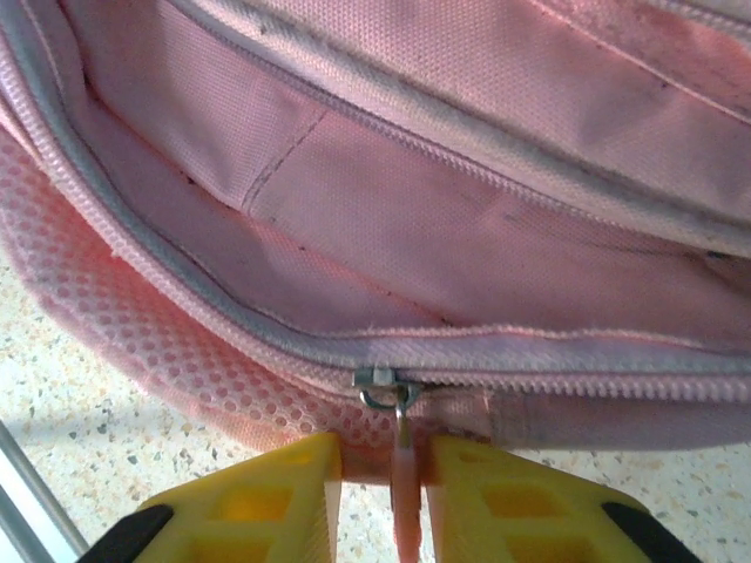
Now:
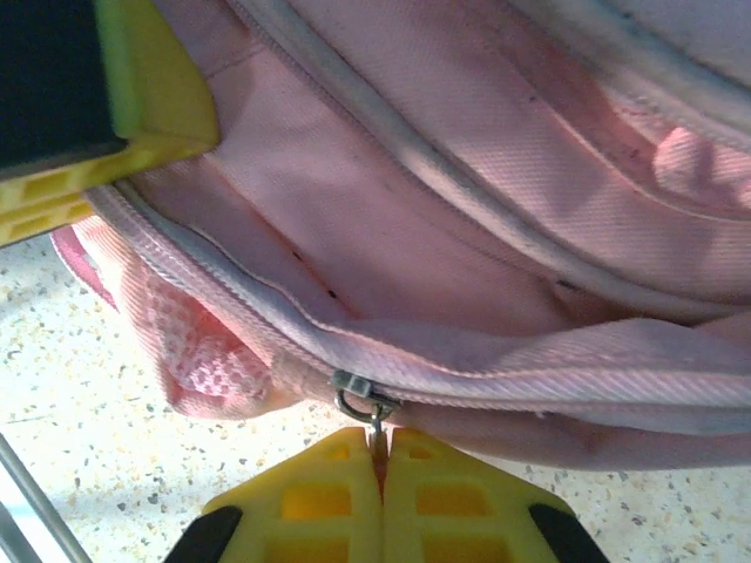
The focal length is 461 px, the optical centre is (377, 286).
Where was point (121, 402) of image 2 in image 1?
[73, 339]
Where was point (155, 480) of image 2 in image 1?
[104, 411]
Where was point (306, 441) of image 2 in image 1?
hidden
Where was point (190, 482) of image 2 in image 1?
[136, 414]
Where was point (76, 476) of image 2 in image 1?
[31, 406]
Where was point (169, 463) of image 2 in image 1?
[117, 396]
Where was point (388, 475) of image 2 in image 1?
on the gripper
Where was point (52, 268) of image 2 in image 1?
hidden
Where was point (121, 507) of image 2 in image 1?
[72, 435]
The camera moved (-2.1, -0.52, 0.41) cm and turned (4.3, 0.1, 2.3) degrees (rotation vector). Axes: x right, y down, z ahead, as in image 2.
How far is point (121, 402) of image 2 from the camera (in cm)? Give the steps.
In image 1: (73, 339)
Lens distortion: small
Corrected for the turn = (73, 339) rotated by (-4.3, -0.1, -2.3) degrees = (71, 387)
Shift in x = 71 - 121 = -50 px
Pixels from centre = 71 - 377 = -306 px
Depth = (focal length * move right - pixels from centre * move ahead) / shift = (461 * (-2.1) - (-306) * 0.41) / (-50) = (-968.1 - (-125.46)) / (-50) = -842.64 / (-50) = 16.9 cm
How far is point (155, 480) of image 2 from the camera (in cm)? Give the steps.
In image 1: (104, 411)
Lens distortion: small
Corrected for the turn = (104, 411) rotated by (-4.3, -0.1, -2.3) degrees = (102, 460)
Shift in x = 102 - 155 = -53 px
Pixels from centre = 102 - 377 = -275 px
Depth = (focal length * move right - pixels from centre * move ahead) / shift = (461 * (-2.1) - (-275) * 0.41) / (-53) = (-968.1 - (-112.75)) / (-53) = -855.35 / (-53) = 16.1 cm
